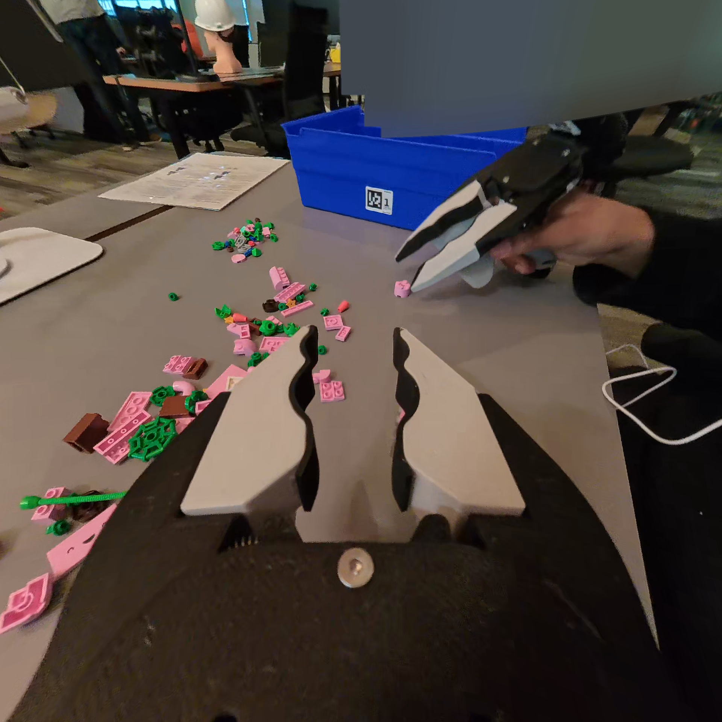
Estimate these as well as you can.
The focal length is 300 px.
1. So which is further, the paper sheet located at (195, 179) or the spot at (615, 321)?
The spot at (615, 321).
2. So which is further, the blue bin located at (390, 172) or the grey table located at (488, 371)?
The blue bin.
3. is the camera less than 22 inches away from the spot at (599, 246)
Yes.
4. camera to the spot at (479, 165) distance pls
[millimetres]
324 millimetres.
